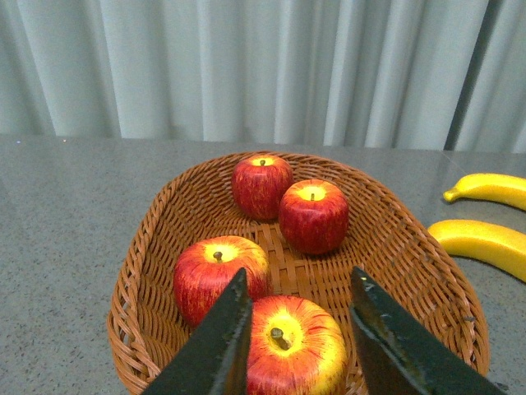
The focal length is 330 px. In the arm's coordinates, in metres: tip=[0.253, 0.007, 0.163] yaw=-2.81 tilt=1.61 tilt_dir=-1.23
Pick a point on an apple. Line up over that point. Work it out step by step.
Apple: pixel (292, 341)
Going straight down, the gripper lands: below the picture
Error right in the picture ≈ 0.010 m
Error up in the picture ≈ 0.040 m
Picture right, in the arm's axes = (cos(yaw), sin(yaw)) = (cos(-2.81), sin(-2.81)) = (-0.946, -0.326)
Picture up, in the arm's axes = (-sin(yaw), cos(yaw)) = (0.326, -0.946)
Move = error right · picture right + error up · picture up = 0.010 · (-0.946, -0.326) + 0.040 · (0.326, -0.946) = (0.004, -0.041) m
New position = tip + move = (0.253, 0.007) + (0.004, -0.041) = (0.257, -0.034) m
Distance to move = √(0.004² + (-0.041)²) = 0.041 m
Lined up to begin with (within 0.02 m)? 0.041 ≥ 0.02, so no
